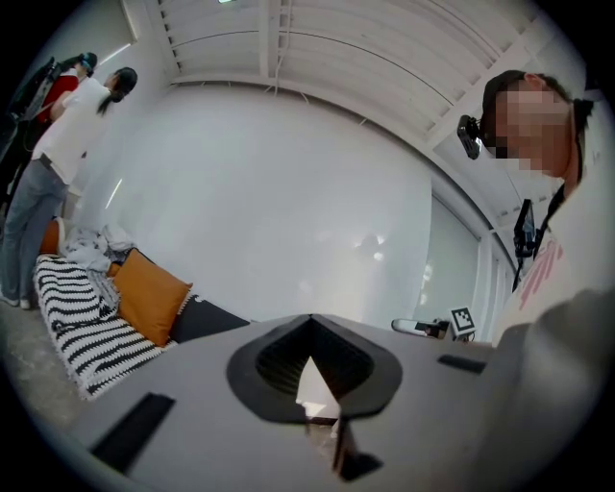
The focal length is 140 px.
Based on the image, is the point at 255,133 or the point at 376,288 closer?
the point at 376,288

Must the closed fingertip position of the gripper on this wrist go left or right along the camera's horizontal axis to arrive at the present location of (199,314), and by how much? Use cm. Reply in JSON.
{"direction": "left", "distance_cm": 60.2}

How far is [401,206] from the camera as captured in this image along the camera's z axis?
1052mm

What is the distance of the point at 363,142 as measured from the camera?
3.708 ft

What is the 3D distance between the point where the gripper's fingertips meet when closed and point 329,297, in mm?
786

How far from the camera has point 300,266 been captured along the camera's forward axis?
852 millimetres

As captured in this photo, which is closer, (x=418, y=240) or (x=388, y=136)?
(x=418, y=240)

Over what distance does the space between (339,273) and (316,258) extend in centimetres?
17.4

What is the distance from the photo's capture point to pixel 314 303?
32.44 inches

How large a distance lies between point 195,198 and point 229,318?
812mm

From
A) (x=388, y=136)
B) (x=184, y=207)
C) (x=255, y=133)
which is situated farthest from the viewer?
(x=388, y=136)

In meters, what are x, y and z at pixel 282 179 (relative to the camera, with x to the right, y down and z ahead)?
(-0.172, -0.457, 0.937)

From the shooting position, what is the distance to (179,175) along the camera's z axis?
82.9 centimetres

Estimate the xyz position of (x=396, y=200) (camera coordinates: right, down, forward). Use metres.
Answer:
(0.725, -0.371, 1.054)

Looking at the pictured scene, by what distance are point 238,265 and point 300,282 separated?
1.230ft

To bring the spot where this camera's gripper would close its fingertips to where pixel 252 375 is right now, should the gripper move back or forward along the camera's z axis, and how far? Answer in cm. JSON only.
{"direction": "back", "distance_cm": 6.3}

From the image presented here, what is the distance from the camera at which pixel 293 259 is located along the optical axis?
0.853 meters

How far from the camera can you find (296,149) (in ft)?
3.290

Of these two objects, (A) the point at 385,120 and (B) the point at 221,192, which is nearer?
(B) the point at 221,192

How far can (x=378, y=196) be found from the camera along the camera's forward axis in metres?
1.030

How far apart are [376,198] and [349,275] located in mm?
626

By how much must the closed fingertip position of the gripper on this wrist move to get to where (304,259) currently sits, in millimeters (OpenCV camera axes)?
(-31, 33, 752)

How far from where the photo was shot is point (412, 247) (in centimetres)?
99.8

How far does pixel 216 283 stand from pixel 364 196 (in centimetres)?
115.6

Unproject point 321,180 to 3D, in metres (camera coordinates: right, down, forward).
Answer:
(0.096, -0.467, 0.980)

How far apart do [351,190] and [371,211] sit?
214 millimetres

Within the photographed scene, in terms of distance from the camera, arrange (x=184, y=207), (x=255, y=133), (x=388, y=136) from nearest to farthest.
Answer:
(x=184, y=207) → (x=255, y=133) → (x=388, y=136)
